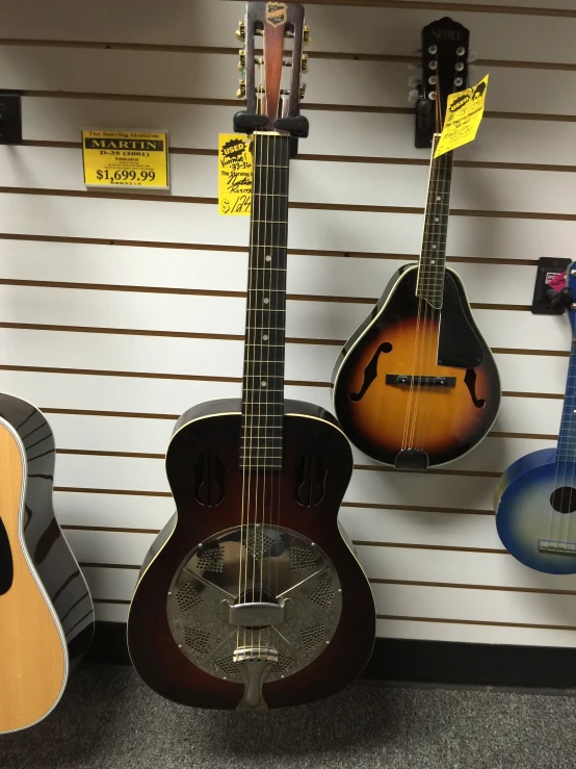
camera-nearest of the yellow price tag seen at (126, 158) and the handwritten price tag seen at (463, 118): the handwritten price tag
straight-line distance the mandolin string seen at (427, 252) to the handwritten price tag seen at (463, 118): 190 mm
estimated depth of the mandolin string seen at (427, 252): 1052 mm
